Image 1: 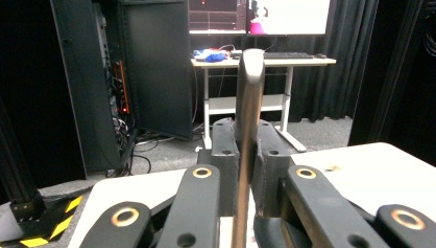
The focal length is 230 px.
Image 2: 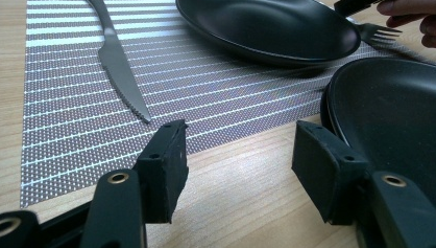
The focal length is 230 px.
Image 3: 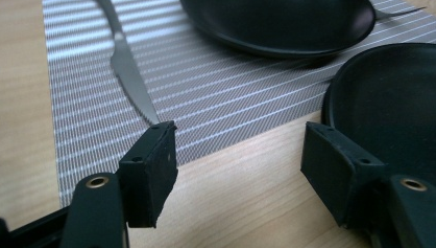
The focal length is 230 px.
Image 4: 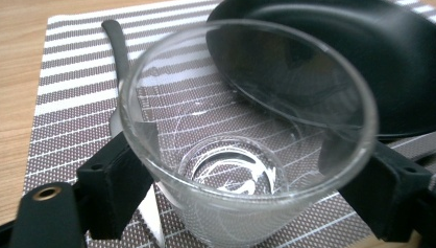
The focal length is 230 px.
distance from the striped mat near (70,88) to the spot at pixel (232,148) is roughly 0.14 m
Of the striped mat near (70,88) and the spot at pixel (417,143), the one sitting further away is the striped mat near (70,88).
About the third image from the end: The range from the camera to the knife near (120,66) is 0.19 m.
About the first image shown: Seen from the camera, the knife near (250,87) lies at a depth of 0.08 m.
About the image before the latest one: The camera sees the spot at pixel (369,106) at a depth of 0.17 m.
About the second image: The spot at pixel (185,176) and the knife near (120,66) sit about 0.13 m from each other.
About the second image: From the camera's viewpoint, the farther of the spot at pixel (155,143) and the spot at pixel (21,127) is the spot at pixel (21,127).
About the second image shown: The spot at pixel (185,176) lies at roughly 0.10 m from the camera.
